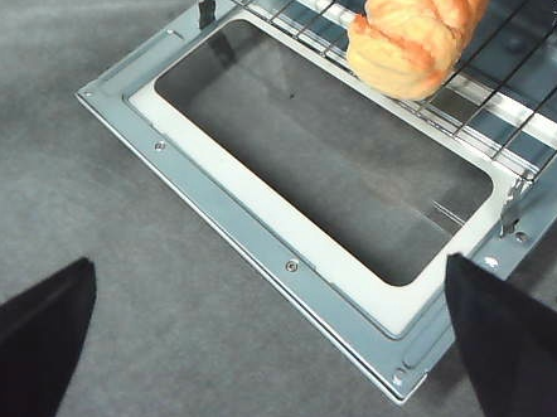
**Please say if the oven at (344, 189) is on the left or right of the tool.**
right

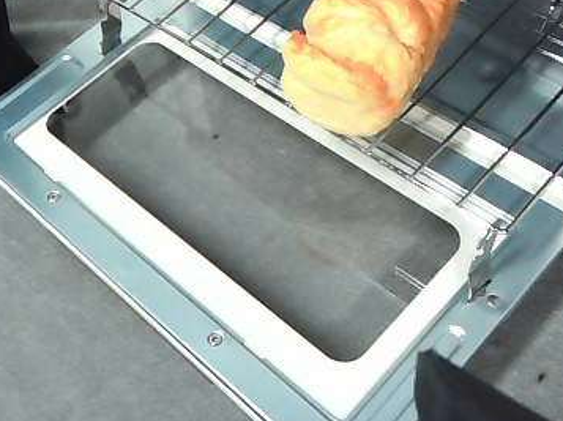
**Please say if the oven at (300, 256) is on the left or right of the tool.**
right

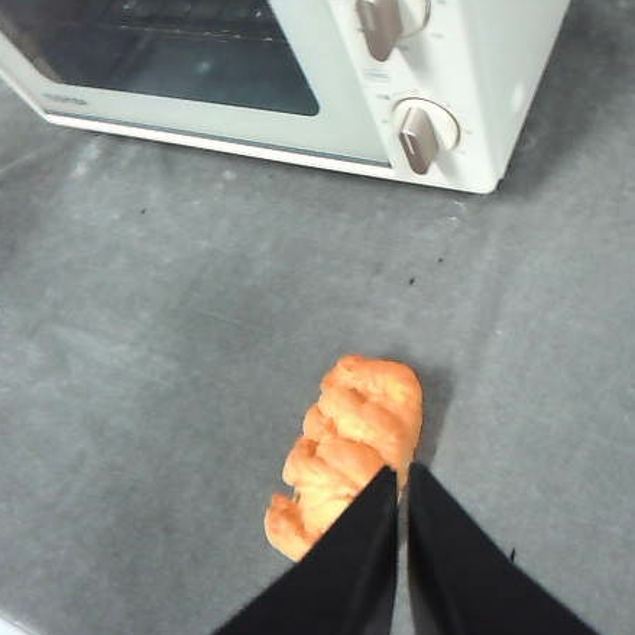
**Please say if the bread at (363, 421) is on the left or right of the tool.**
left

